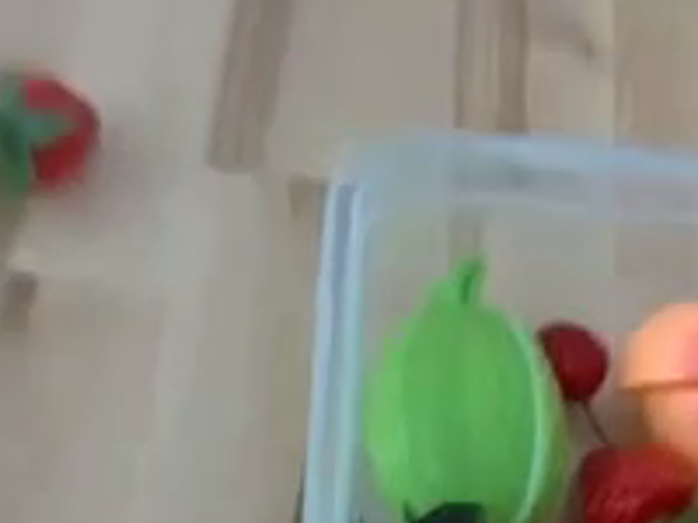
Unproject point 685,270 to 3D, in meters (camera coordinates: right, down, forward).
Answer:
(0.109, 0.002, 0.357)

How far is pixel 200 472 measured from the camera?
1.041ft

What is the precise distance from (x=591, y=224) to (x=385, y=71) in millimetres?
88

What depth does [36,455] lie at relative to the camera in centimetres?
31.9

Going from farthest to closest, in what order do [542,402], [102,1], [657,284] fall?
1. [102,1]
2. [657,284]
3. [542,402]

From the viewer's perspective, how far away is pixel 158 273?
0.350 meters

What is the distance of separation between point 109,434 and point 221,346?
0.038 m

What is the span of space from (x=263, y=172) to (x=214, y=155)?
0.016 m

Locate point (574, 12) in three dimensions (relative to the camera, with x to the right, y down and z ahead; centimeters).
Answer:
(8.3, -9.2, 41.7)

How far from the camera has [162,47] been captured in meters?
0.395

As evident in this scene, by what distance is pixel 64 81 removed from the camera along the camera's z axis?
385 mm

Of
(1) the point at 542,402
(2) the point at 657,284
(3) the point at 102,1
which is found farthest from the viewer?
(3) the point at 102,1

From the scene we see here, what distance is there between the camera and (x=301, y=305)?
0.346 meters

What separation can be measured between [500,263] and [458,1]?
0.361 ft

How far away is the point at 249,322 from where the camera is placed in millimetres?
342

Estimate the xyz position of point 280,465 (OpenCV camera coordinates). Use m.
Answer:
(-0.017, 0.056, 0.319)

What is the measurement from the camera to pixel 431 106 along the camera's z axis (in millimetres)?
389

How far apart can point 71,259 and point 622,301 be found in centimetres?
16.1

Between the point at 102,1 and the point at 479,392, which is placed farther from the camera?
the point at 102,1

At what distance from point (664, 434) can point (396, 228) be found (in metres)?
0.112

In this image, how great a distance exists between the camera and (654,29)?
16.36 inches

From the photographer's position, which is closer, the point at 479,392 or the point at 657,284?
the point at 479,392
